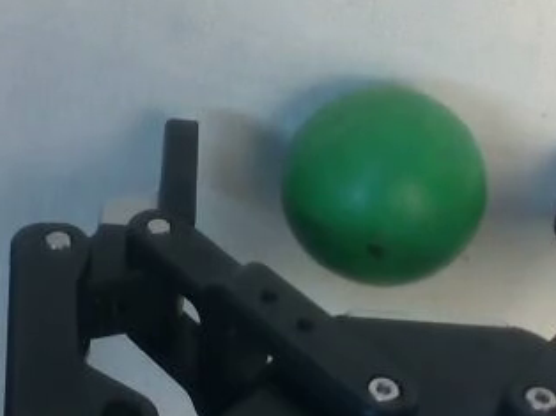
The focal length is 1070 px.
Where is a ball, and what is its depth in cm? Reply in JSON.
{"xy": [383, 183], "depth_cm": 21.4}
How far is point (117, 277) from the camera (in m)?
0.180
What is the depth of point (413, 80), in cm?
24.1
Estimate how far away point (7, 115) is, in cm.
25.4
